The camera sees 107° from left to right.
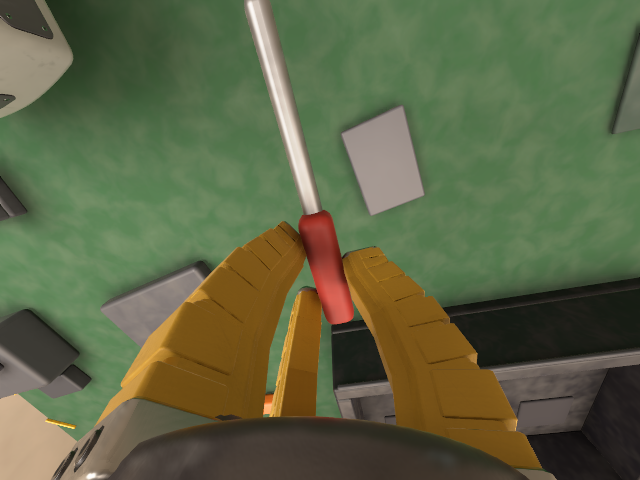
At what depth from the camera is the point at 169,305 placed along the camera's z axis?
0.493 m

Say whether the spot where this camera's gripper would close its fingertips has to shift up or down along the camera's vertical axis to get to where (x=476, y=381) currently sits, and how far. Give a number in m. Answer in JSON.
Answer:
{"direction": "down", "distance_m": 0.016}

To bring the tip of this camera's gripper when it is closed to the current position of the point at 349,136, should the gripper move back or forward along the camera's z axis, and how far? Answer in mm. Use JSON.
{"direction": "forward", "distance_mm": 231}

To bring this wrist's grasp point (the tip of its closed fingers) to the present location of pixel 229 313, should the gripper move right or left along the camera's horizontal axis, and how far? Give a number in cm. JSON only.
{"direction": "left", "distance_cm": 2.2}

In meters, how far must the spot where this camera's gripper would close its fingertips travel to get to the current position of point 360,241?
0.340

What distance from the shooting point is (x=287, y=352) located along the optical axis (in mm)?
112

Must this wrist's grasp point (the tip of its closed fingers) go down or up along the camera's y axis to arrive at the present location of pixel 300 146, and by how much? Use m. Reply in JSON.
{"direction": "up", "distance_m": 0.059}

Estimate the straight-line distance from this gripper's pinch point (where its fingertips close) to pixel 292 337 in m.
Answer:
0.038

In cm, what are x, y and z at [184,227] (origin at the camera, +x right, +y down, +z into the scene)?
(-26.2, -2.4, 45.7)

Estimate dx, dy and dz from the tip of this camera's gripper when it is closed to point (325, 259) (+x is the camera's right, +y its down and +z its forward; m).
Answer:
(0.003, -0.008, -0.016)

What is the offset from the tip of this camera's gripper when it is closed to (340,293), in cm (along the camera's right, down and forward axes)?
(1.2, 1.1, -0.6)

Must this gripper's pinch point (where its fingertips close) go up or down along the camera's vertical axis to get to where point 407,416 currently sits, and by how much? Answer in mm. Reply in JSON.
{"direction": "down", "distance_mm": 24}

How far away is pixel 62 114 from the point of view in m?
0.375

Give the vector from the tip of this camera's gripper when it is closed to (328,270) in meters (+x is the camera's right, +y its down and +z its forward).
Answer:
(0.005, -0.002, -0.013)

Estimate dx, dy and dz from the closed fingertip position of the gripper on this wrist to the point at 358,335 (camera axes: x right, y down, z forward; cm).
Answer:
(8.4, 18.8, 37.4)

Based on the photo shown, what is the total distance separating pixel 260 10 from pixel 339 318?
141 millimetres

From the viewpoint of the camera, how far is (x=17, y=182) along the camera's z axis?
0.423 m

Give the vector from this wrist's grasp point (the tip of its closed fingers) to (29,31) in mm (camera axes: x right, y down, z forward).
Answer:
(-253, -200, 71)
